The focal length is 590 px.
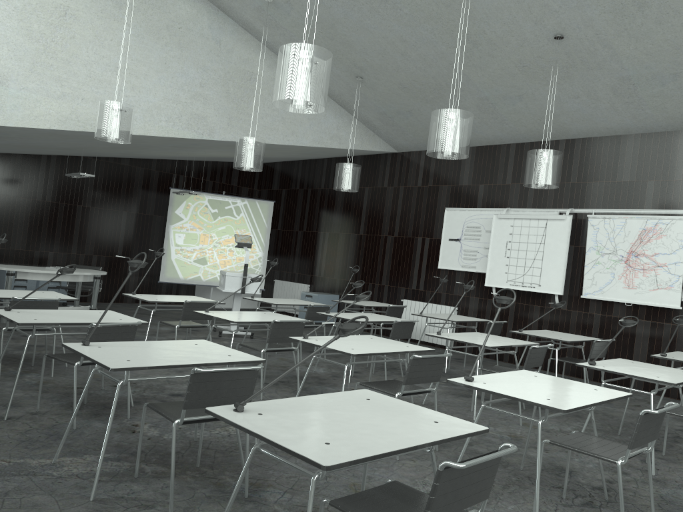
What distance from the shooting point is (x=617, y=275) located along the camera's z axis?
7.51 meters

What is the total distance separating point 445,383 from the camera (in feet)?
21.8

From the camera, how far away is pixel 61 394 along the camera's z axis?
462 cm

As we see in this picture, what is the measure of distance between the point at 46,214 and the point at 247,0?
5432mm

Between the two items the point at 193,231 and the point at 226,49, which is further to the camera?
the point at 193,231

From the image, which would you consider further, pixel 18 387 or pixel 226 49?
pixel 226 49

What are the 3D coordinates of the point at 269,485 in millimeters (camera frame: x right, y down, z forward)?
(-400, 1266, 3270)

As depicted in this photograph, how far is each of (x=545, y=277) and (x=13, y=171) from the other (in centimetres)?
863

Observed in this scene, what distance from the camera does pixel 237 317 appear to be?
5.31m

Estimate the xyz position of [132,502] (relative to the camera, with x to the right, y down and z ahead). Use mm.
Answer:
(-1021, 1203, 2888)

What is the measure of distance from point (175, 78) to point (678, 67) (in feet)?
19.0

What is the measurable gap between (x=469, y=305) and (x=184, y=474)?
6525 mm

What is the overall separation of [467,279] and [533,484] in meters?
5.66

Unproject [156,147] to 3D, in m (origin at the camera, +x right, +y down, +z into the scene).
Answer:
(-2.79, -1.64, 8.90)

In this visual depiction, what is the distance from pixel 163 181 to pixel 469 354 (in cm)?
829

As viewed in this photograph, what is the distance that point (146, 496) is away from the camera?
2.97 meters

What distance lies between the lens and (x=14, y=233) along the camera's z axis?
9948mm

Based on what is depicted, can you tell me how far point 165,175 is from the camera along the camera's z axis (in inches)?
464

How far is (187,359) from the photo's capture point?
319cm

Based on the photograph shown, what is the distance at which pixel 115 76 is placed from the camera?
22.8 feet

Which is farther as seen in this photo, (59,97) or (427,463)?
(59,97)

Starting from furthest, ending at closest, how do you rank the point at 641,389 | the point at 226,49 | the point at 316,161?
the point at 316,161 > the point at 226,49 > the point at 641,389

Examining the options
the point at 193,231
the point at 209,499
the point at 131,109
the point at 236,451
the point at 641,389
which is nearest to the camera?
the point at 209,499
